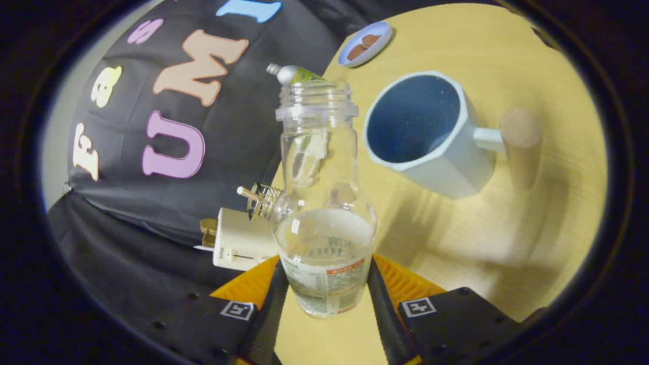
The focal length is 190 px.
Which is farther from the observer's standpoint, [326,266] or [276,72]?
[276,72]

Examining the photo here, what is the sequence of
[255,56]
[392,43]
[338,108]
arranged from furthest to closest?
[255,56] → [392,43] → [338,108]

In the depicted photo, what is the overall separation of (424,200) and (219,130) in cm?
72.3

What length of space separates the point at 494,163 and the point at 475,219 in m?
0.064

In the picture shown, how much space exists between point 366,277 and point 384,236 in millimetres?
106

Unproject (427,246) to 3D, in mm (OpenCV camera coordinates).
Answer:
(104, 75, 167)

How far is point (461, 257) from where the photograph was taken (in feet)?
0.437

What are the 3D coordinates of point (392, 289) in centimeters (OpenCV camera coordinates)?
(3.7, 6.9, 8.8)

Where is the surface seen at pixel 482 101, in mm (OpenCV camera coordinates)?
(185, -110, 149)

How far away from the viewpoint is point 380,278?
102mm

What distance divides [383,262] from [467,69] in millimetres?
296

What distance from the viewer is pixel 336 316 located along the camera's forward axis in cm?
11.6

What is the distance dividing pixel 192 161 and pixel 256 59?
52.4 cm

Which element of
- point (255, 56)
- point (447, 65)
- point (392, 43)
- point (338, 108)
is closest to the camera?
point (338, 108)

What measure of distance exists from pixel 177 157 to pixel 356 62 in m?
0.734

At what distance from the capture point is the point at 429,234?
17.0 centimetres

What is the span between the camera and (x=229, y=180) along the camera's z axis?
2.400 ft

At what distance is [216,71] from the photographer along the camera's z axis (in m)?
0.528

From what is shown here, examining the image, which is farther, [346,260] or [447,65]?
[447,65]

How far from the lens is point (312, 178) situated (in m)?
0.091

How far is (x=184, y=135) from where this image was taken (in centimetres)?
58.4

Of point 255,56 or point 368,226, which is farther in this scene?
point 255,56

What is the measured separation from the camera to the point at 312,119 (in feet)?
0.272
